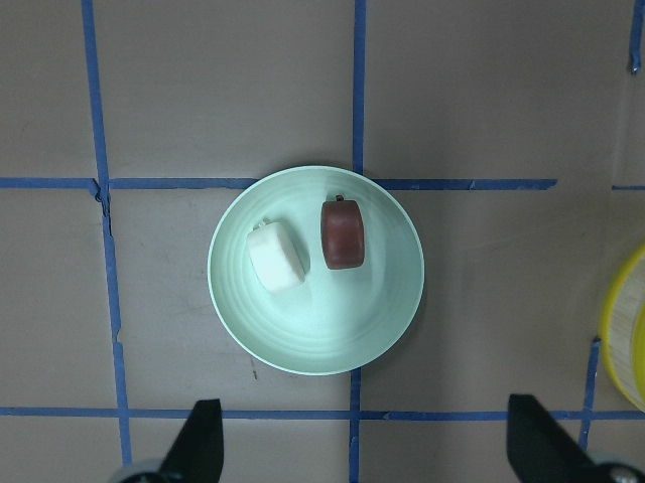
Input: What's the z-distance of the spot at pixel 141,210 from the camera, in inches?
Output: Somewhere near 17.6 in.
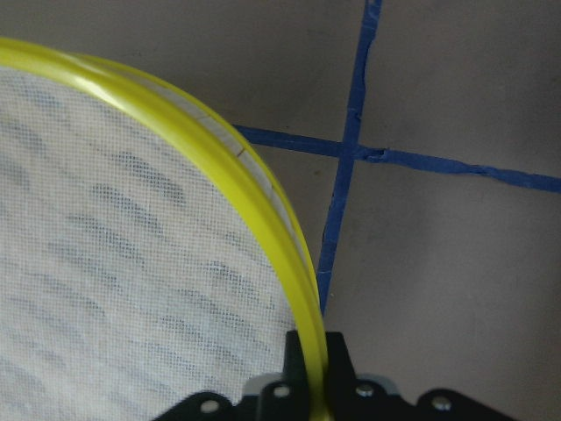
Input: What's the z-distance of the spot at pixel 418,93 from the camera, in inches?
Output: Somewhere near 10.2 in.
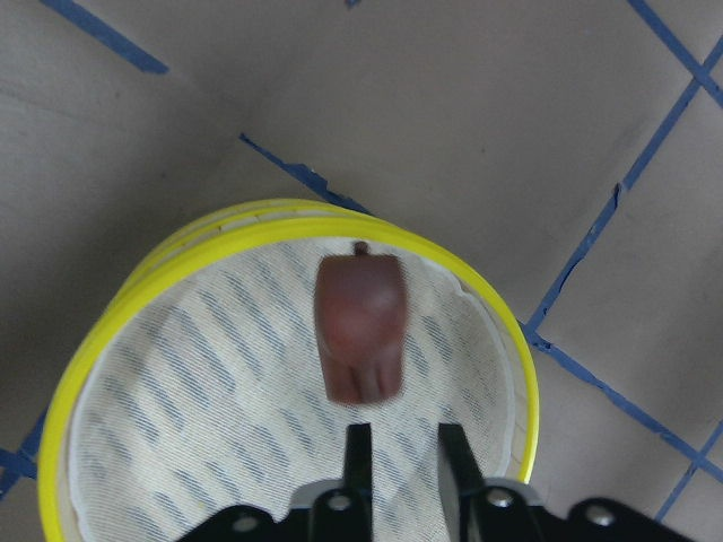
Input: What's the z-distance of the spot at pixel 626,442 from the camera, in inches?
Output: Somewhere near 17.3 in.
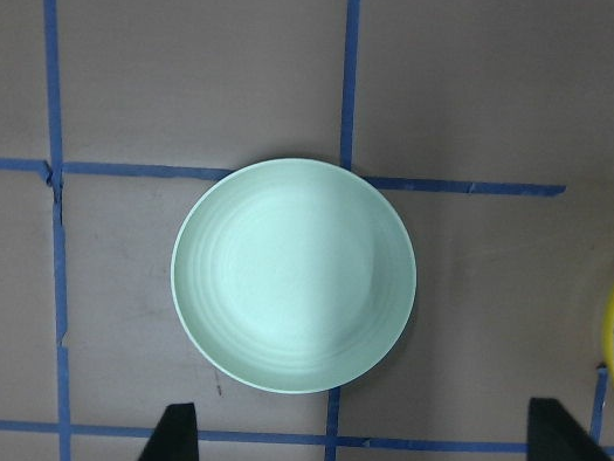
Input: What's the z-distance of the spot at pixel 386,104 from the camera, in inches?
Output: Somewhere near 17.5 in.
